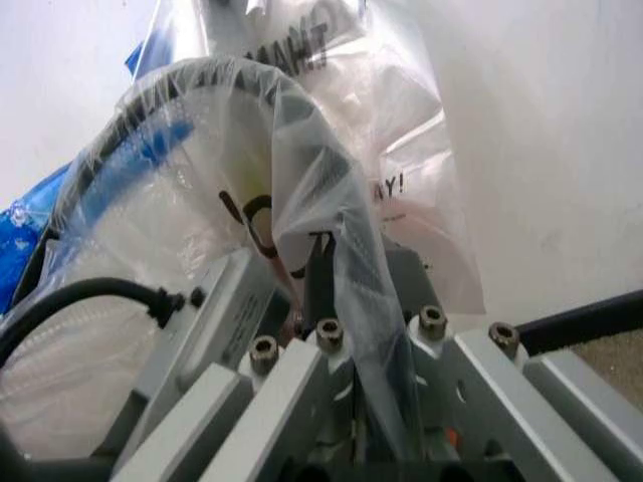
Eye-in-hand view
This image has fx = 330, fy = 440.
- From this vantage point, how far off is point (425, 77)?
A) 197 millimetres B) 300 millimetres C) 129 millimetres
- B) 300 millimetres
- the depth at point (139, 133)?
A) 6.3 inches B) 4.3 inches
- A) 6.3 inches
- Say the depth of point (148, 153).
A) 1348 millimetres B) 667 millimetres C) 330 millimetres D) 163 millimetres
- D) 163 millimetres
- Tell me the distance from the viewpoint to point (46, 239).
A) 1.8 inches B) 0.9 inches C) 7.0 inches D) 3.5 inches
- C) 7.0 inches
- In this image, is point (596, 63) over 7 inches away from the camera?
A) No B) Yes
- B) Yes
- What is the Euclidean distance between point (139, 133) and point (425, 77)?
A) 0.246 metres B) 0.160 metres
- A) 0.246 metres
